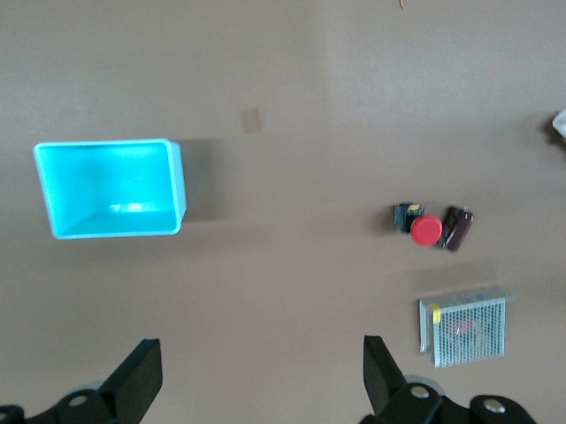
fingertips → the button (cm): 30.9
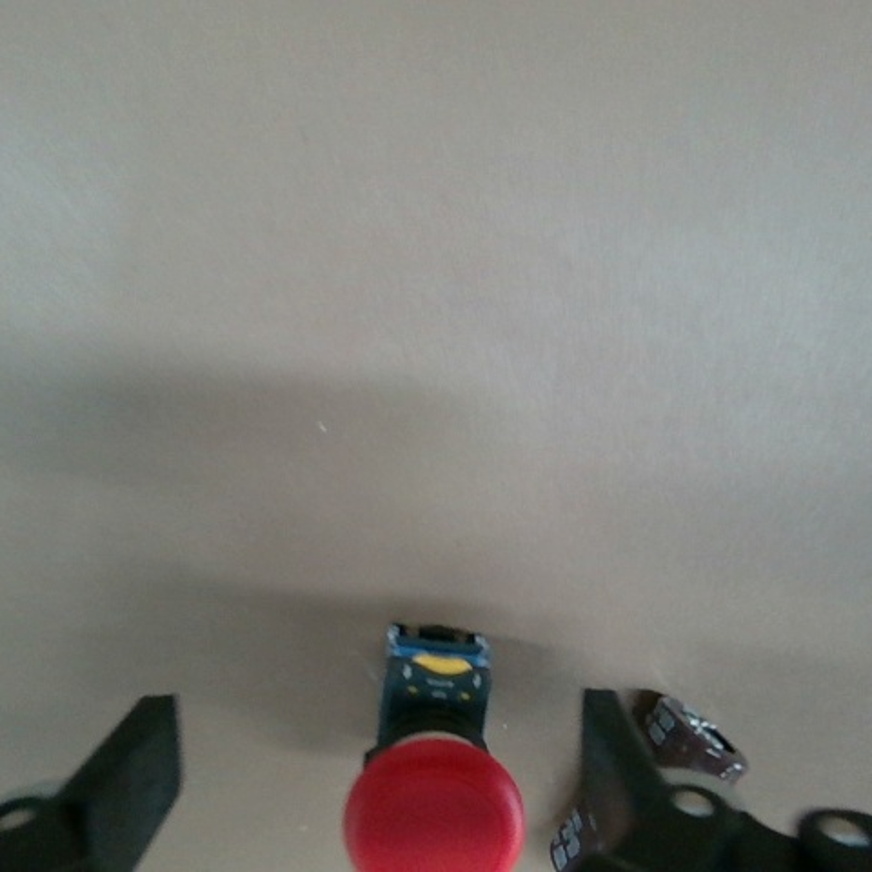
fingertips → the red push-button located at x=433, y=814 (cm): 2.7
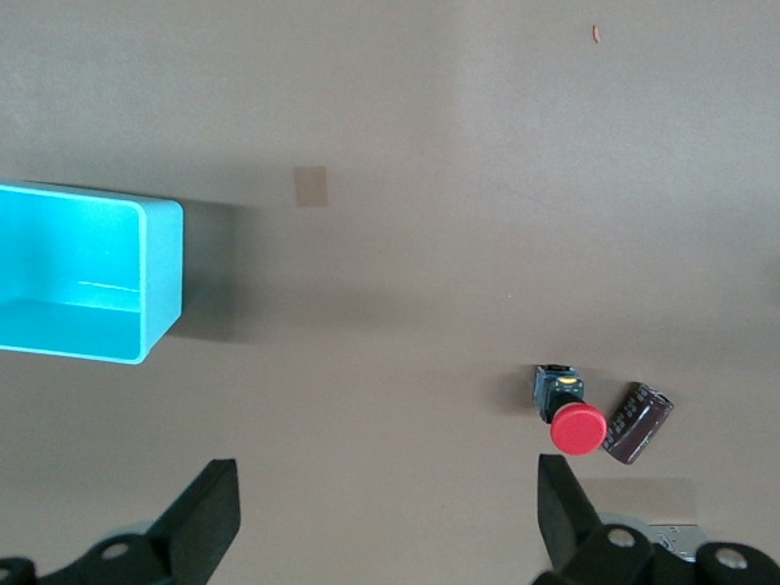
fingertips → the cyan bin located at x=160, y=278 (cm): 25.5
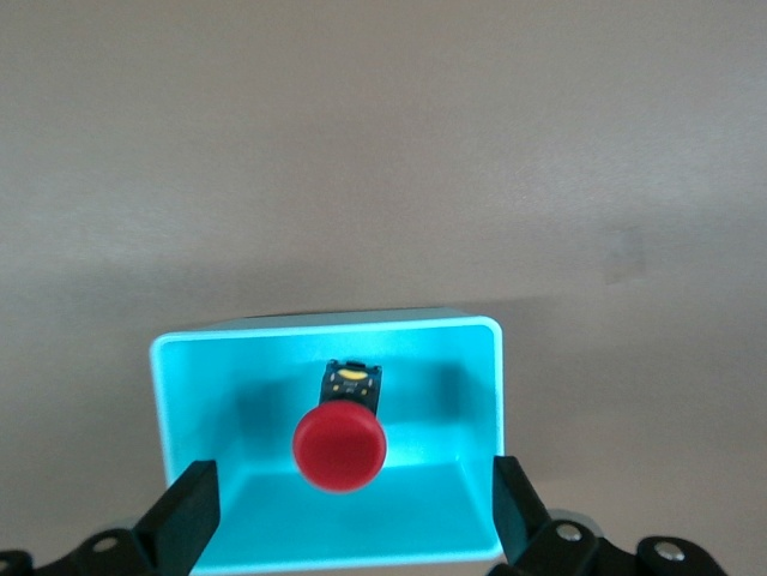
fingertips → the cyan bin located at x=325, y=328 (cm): 5.5
